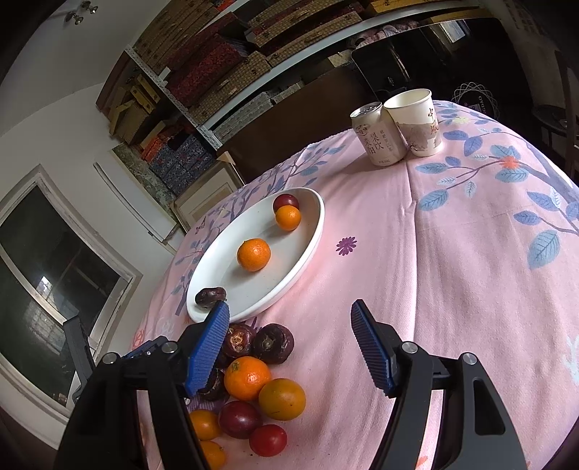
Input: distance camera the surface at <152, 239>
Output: Approx. 1.357 m.
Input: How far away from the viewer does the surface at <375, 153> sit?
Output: Approx. 0.292 m.
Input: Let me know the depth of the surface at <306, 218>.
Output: Approx. 0.316 m.
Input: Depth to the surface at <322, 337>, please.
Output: Approx. 0.187 m.
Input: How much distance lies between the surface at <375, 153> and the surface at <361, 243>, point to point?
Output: Approx. 0.153 m.
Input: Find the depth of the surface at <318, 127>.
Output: Approx. 1.004 m.
